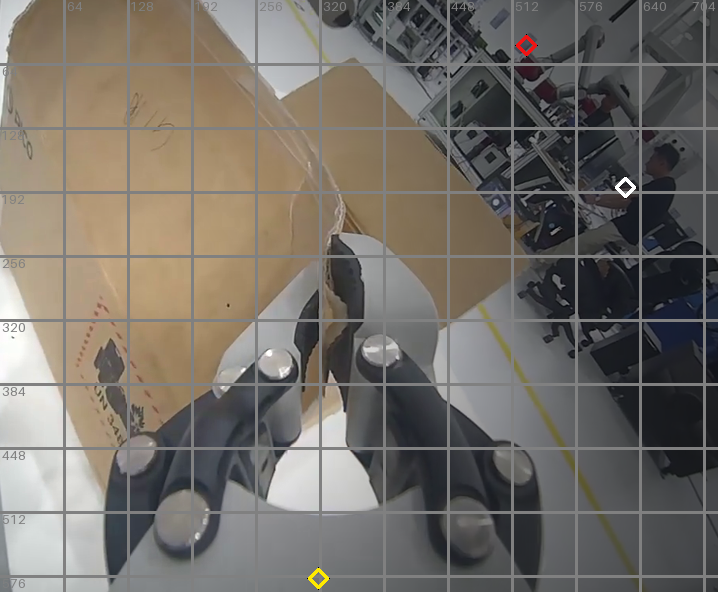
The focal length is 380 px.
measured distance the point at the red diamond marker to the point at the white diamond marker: 2.9 meters
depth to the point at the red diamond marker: 4.8 meters
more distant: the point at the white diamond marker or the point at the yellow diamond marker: the point at the white diamond marker
